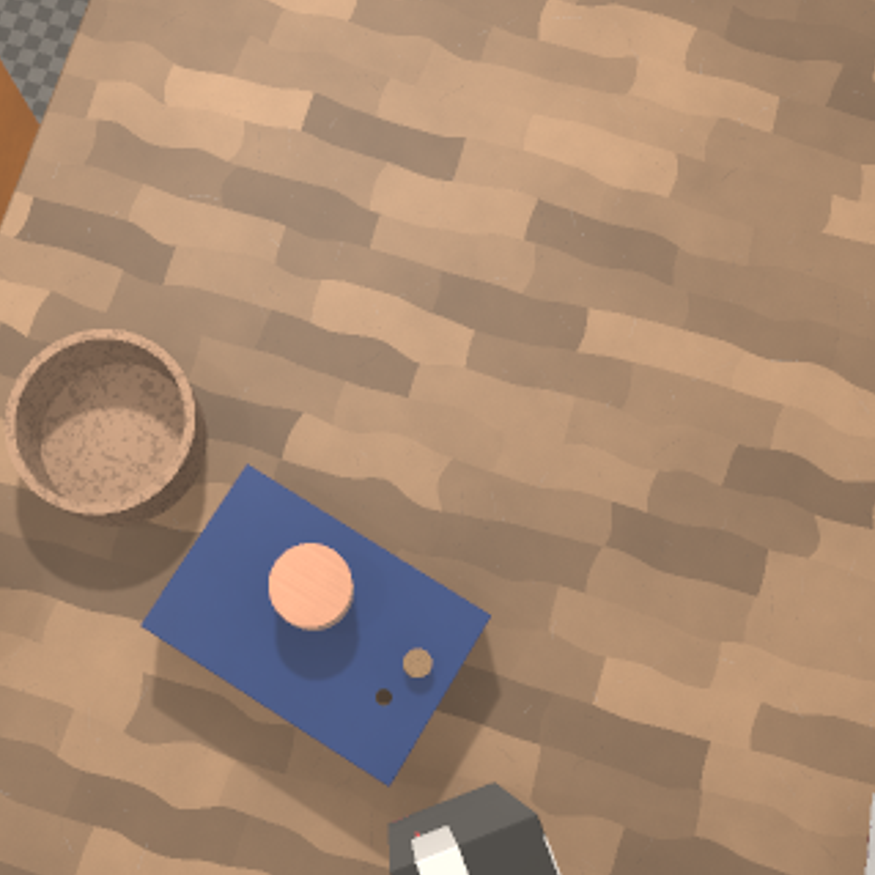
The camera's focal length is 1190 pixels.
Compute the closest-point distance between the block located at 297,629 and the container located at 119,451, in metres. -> 0.024 m
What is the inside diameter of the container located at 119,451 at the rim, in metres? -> 0.076 m
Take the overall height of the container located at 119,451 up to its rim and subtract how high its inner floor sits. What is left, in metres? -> 0.039 m
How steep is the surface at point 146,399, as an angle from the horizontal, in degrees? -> 0°
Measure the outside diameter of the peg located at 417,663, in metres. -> 0.012 m
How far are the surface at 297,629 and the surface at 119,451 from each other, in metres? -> 0.131 m
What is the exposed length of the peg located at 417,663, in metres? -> 0.008 m
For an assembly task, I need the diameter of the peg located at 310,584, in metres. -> 0.034 m
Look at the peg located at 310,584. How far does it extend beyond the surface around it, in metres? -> 0.026 m
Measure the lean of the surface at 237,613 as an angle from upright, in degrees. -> 90°
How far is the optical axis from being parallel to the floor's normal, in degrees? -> 13°
